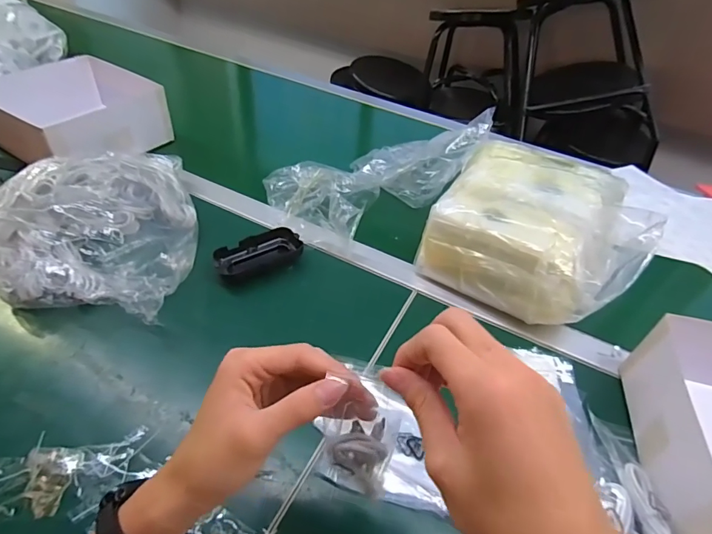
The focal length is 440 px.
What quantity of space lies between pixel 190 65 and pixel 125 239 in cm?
195.3

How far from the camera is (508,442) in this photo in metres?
0.186

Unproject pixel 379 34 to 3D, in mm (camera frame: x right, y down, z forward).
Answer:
(123, -1228, 2327)

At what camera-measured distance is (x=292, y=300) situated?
54.7 centimetres

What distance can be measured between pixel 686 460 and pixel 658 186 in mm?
604

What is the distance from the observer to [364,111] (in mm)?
2130

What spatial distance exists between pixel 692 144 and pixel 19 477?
6.747ft

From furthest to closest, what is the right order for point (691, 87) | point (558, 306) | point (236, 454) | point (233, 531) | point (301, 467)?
1. point (691, 87)
2. point (558, 306)
3. point (301, 467)
4. point (233, 531)
5. point (236, 454)

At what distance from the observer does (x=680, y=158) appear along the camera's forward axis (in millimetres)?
1667

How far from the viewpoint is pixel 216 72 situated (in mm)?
2246

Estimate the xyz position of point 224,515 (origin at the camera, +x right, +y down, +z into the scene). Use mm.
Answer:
(-107, 201, 357)

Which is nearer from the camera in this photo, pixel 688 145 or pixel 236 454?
pixel 236 454

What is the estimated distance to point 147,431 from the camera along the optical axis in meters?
0.413

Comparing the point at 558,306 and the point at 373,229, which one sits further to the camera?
the point at 373,229

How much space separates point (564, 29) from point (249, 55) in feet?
4.982

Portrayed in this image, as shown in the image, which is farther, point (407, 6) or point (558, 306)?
point (407, 6)

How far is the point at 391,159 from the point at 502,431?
58.8 cm

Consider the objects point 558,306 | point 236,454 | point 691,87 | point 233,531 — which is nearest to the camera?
point 236,454

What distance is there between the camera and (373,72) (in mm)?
1651

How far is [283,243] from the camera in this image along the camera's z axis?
59.5 cm

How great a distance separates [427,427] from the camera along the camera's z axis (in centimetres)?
22.2

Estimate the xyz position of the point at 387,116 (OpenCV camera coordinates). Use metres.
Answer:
(0.149, -0.716, 2.103)

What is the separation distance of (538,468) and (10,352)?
1.706ft
